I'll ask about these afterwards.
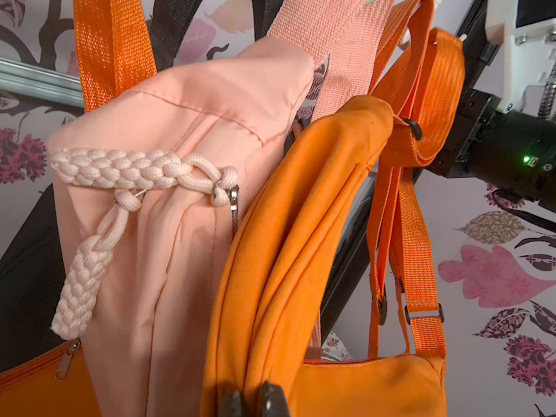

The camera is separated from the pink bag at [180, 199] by 12.5 cm.
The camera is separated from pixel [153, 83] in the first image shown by 14.2 cm.
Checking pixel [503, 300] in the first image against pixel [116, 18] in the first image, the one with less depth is pixel [116, 18] in the first image.
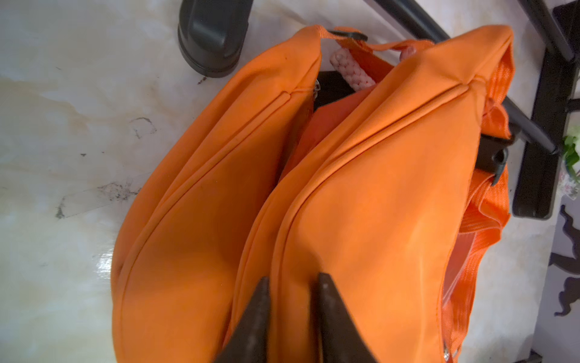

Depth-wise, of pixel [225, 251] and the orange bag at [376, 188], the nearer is the orange bag at [376, 188].
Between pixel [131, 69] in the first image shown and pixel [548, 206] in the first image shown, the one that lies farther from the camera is pixel [548, 206] in the first image shown.
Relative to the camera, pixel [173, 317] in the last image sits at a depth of 11.1 cm.
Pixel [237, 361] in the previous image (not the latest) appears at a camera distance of 8.8 cm.
